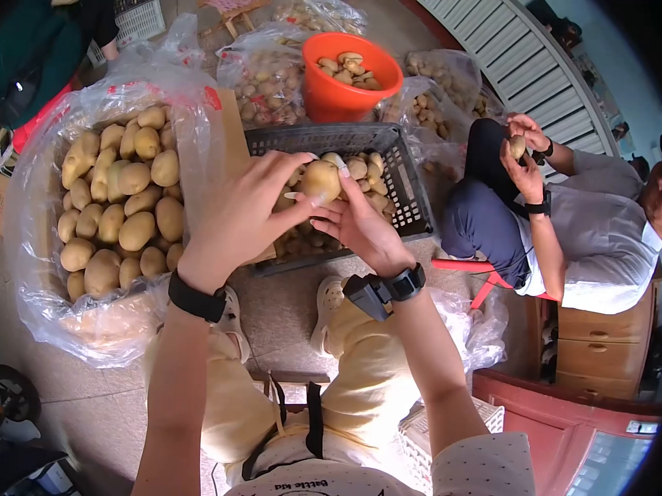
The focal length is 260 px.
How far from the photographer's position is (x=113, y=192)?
0.29 metres

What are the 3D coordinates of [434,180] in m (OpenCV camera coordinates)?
(0.470, -0.306, 1.051)

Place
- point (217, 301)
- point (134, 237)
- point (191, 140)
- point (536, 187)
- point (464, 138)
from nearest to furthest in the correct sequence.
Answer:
point (217, 301) → point (134, 237) → point (191, 140) → point (536, 187) → point (464, 138)

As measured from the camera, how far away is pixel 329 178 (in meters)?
0.28

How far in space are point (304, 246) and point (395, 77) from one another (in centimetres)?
70.7

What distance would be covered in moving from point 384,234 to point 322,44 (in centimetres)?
86.4

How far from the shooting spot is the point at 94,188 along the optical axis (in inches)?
11.48

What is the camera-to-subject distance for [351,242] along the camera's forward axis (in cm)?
33.1

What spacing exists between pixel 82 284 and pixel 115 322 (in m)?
0.09

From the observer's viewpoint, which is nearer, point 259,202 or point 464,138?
point 259,202

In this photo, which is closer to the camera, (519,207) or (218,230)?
(218,230)

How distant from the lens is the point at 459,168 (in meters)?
0.97

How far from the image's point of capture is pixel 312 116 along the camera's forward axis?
826mm

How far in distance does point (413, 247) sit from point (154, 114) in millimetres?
907

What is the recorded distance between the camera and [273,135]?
1.933 ft

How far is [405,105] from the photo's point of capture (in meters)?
0.85

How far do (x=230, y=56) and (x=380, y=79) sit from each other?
0.59 meters

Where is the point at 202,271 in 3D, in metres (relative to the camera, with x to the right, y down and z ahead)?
(-0.111, 0.019, 0.200)

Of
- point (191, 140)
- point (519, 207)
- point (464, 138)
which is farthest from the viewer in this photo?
point (464, 138)

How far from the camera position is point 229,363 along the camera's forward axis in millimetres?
336

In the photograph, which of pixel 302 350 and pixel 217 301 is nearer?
pixel 217 301

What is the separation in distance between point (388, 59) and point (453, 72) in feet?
2.30

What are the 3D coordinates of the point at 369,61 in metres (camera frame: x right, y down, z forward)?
(0.167, -0.723, 0.788)
